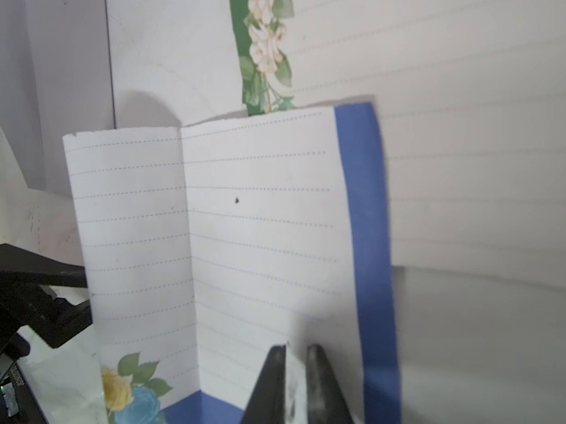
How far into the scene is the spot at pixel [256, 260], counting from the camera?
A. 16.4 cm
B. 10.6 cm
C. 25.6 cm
B.
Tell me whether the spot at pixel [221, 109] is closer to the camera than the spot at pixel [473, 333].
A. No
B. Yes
A.
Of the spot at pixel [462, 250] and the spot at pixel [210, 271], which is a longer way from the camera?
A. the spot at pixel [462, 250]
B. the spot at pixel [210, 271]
B.
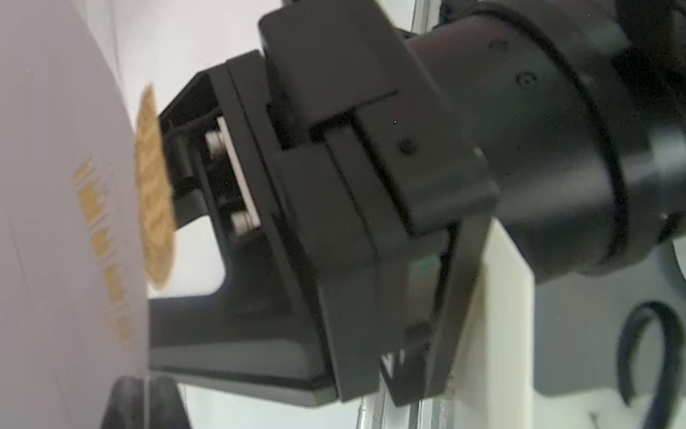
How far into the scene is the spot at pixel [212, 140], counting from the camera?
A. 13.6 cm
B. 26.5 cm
A.
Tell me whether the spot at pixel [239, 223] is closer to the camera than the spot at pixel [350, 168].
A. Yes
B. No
B.
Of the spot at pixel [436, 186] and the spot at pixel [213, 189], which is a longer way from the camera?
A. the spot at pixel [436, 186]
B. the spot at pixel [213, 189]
B.
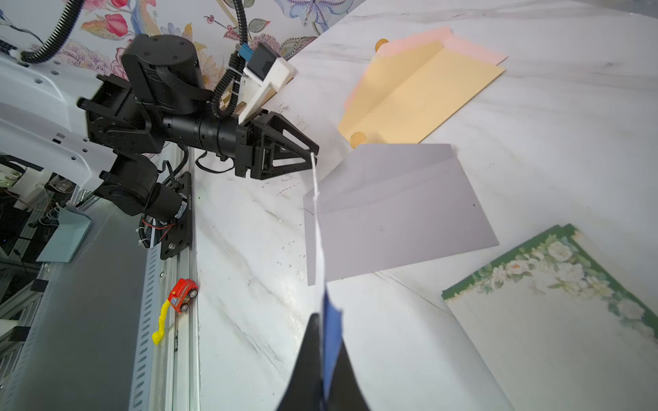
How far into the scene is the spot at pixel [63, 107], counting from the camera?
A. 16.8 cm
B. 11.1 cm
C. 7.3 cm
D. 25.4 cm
D.
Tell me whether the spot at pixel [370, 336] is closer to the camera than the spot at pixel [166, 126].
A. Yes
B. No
A.
